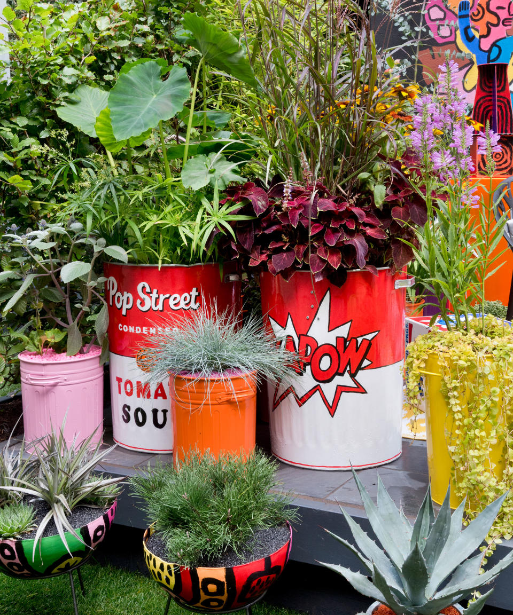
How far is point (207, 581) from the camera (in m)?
1.66
